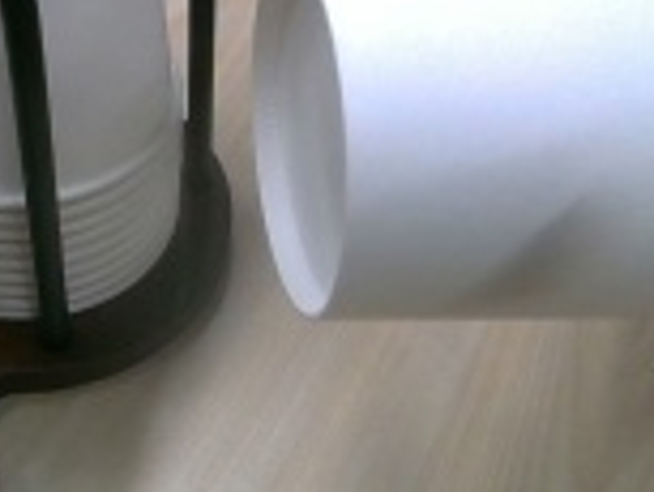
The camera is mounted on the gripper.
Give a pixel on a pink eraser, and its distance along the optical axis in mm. no pink eraser visible
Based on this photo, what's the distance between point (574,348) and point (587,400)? roughly 16 mm
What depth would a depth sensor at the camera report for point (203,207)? roughly 259 mm
